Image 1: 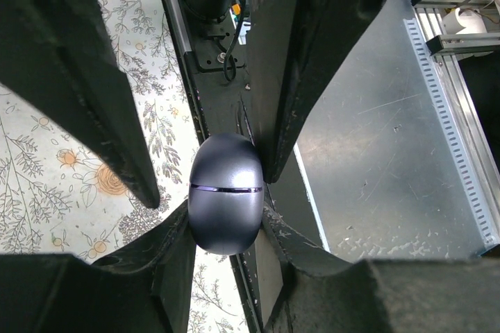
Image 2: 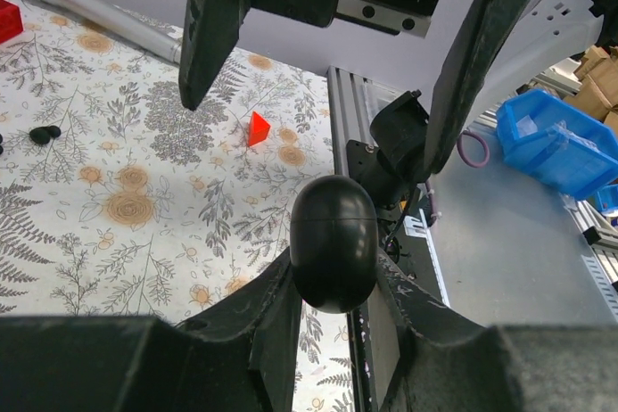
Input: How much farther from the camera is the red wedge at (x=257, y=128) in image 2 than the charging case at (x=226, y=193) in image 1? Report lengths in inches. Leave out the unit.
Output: 16.0
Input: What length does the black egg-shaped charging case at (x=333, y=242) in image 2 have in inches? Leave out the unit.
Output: 1.5
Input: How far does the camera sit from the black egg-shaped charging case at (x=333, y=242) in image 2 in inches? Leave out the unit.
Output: 3.7
